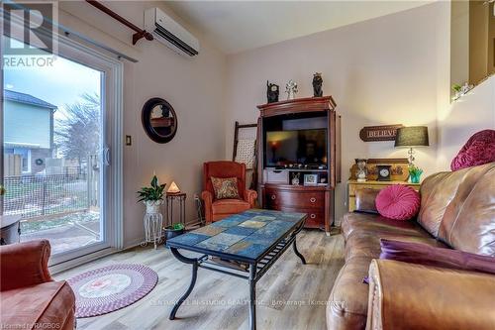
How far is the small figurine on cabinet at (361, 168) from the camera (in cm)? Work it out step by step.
Edges: (361, 158), (361, 182)
Real span ≈ 33.3 cm
Apparent span = 182 − 158 = 24 px
Focal length ≈ 230 px
Depth = focal length × real span / apparent span = 230 × 33.3 / 24 = 319.1 cm
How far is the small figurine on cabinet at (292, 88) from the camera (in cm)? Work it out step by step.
Edges: (291, 79), (291, 99)
Real span ≈ 30.3 cm
Apparent span = 99 − 79 = 20 px
Depth = focal length × real span / apparent span = 230 × 30.3 / 20 = 348.4 cm
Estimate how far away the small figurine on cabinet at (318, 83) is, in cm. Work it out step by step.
Edges: (317, 72), (317, 97)
Real span ≈ 35.1 cm
Apparent span = 97 − 72 = 25 px
Depth = focal length × real span / apparent span = 230 × 35.1 / 25 = 322.9 cm
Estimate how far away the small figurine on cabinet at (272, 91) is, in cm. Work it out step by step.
Edges: (268, 80), (268, 103)
Real span ≈ 36.5 cm
Apparent span = 103 − 80 = 23 px
Depth = focal length × real span / apparent span = 230 × 36.5 / 23 = 365.0 cm
